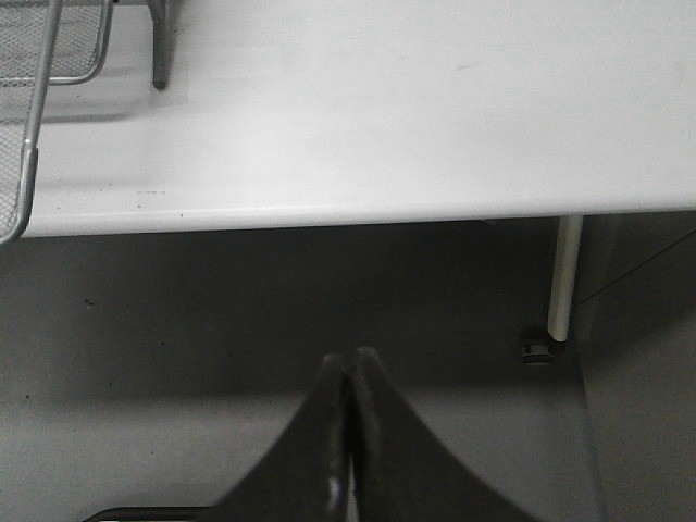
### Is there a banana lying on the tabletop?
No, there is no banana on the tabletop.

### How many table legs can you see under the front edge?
One table leg is visible.

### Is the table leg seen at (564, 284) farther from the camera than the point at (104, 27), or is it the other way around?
table leg seen at (564, 284)

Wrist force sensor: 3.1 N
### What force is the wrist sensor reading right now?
The wrist force sensor reads 3.1 N.

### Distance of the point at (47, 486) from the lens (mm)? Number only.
1030

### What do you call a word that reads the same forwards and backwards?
A palindrome

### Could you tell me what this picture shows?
It looks down over the front edge of a white tabletop with part of a metal mesh rack on it, with a grey floor below and dark, blurry gripper fingers at the bottom.

